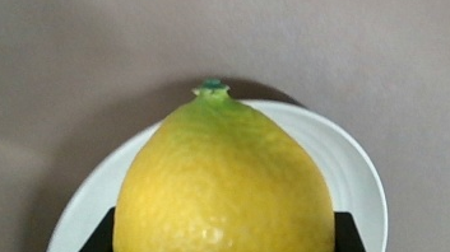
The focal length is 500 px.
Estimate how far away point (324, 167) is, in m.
0.298
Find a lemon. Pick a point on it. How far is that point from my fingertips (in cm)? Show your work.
Where the fingertips would meet: at (230, 246), depth: about 16.4 cm
Lemon: at (225, 225), depth: about 11.6 cm
Forward = object depth - fingertip depth = 11.6 - 16.4 = -4.8 cm
Right of the fingertips: about 0.2 cm
Down from the fingertips: about -2.3 cm
Total distance = sqrt(forward^2 + right^2 + down^2) = sqrt((-4.8)^2 + 0.2^2 + (-2.3)^2) = 5.3 cm
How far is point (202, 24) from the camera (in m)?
0.265
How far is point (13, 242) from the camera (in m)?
0.258
